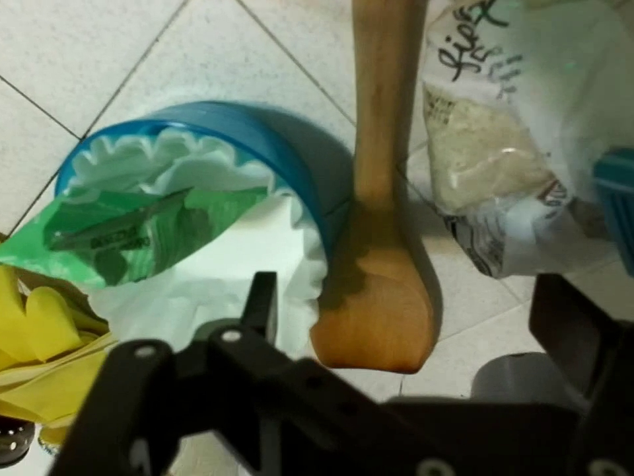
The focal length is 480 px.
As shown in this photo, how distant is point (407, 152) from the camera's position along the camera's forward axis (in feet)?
0.715

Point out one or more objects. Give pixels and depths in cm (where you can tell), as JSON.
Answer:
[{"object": "wooden spoon", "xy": [375, 311], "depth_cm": 26.5}, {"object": "clipped clear bag", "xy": [481, 152]}]

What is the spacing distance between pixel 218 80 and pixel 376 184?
0.273ft

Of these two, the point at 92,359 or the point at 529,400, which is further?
the point at 92,359

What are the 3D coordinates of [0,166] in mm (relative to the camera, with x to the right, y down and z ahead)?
(-167, -37, 255)

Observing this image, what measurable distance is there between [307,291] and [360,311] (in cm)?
7.9

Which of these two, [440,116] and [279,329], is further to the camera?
[279,329]

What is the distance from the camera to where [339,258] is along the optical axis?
24.7 centimetres

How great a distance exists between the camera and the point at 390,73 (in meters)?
0.192

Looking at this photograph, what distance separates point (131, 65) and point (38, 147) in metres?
0.075

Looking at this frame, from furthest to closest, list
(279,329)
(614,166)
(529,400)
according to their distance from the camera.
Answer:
(529,400)
(279,329)
(614,166)

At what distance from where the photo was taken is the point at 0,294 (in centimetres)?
27.4

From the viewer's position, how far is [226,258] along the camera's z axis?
9.84 inches

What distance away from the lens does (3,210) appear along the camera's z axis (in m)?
0.274

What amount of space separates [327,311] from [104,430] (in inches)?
7.40

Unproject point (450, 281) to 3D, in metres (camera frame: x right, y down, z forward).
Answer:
(0.071, 0.024, 0.261)

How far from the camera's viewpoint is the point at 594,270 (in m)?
0.242

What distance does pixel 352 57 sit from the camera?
19.6cm
